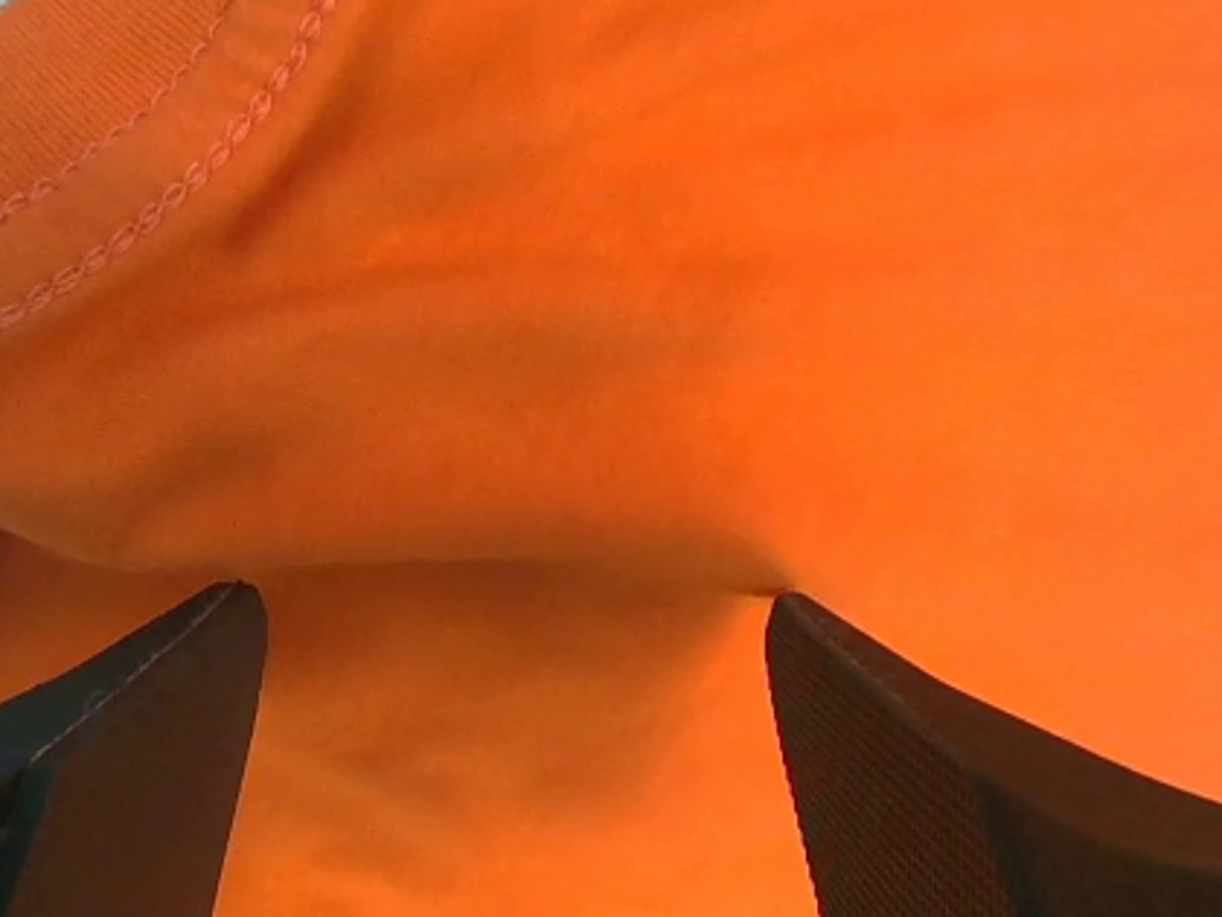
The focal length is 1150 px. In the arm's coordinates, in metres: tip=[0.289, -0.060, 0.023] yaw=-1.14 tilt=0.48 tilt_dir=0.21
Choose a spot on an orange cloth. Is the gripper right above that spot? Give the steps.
Orange cloth: at (522, 219)
Spot straight below the gripper: (500, 592)
Error right in the picture ~ 0.003 m
Error up in the picture ~ 0.050 m
Picture right, in the arm's axes = (cos(yaw), sin(yaw)) = (cos(-1.14), sin(-1.14)) = (0.418, -0.909)
Picture up, in the arm's axes = (-sin(yaw), cos(yaw)) = (0.909, 0.418)
Move = error right * picture right + error up * picture up = 0.003 * (0.418, -0.909) + 0.050 * (0.909, 0.418) = (0.047, 0.018) m
Goal = tip + move = (0.289, -0.060) + (0.047, 0.018) = (0.336, -0.042) m
Distance to move = sqrt(0.047**2 + 0.018**2) = 0.050 m
Lined up (within 0.02 m)? 0.050 >= 0.02, so no
